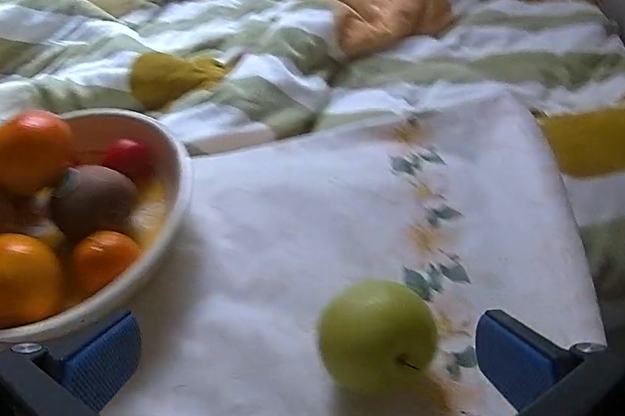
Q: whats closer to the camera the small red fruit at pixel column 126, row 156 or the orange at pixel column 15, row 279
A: the orange
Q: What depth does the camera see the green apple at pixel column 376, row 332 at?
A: approximately 221 millimetres
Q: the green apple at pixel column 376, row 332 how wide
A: approximately 51 millimetres
